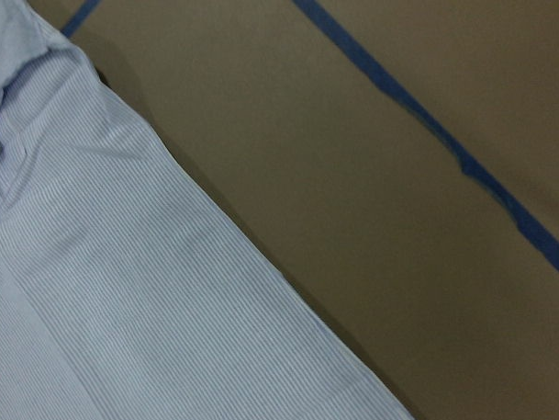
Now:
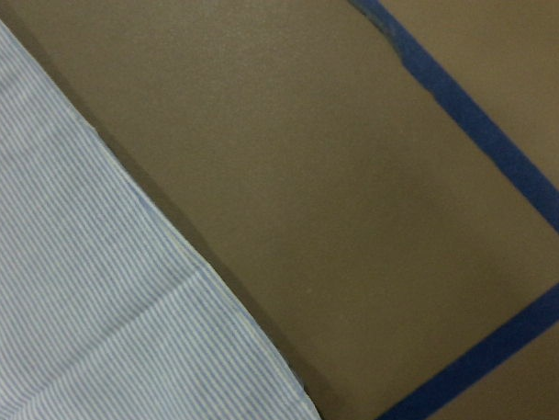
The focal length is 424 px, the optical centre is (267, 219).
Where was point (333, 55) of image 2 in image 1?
[461, 220]
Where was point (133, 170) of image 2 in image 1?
[309, 300]
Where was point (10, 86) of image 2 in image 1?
[210, 235]
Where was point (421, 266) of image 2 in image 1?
[536, 379]
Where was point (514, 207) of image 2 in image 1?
out of view
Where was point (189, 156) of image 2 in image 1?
[352, 292]
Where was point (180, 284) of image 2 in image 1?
[351, 385]
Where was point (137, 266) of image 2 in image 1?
[318, 371]
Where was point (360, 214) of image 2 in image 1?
[487, 340]
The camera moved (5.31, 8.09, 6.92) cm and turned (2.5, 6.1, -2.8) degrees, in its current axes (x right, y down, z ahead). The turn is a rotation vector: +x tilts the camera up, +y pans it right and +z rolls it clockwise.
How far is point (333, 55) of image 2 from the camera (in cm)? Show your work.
In image 1: (461, 220)
Lens distortion: small
With the camera's turn undone = (461, 220) rotated by (-2.5, -6.1, 2.8) degrees = (408, 246)
Disparity in y = 246 - 55 = 191 px
Pixels from centre = 246 - 219 = 27 px
Depth = (focal length * move down - pixels from centre * move ahead) / disparity = (424 * 8.09 - 27 * 6.92) / 191 = (3430.16 - 186.84) / 191 = 3243.32 / 191 = 17.0 cm
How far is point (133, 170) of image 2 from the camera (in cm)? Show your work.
In image 1: (309, 300)
Lens distortion: small
With the camera's turn undone = (309, 300) rotated by (-2.5, -6.1, 2.8) degrees = (259, 320)
Disparity in y = 320 - 170 = 150 px
Pixels from centre = 320 - 219 = 101 px
Depth = (focal length * move down - pixels from centre * move ahead) / disparity = (424 * 8.09 - 101 * 6.92) / 150 = (3430.16 - 698.92) / 150 = 2731.24 / 150 = 18.2 cm
